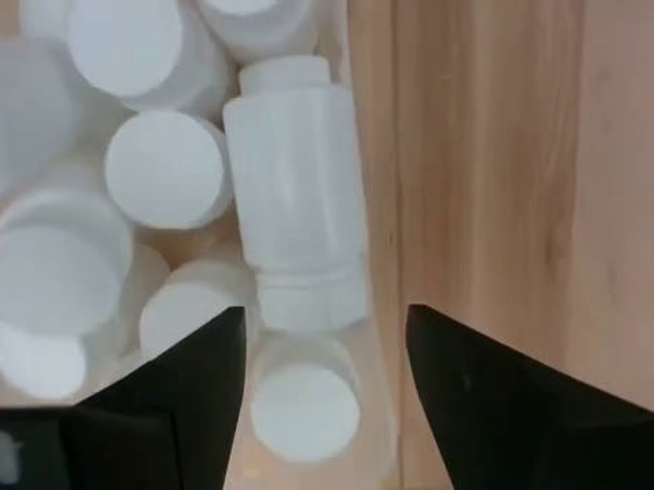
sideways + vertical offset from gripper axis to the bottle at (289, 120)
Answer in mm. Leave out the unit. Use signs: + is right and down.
-11, -47
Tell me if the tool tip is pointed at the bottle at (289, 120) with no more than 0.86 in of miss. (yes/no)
no
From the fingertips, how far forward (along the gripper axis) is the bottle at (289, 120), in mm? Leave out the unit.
33
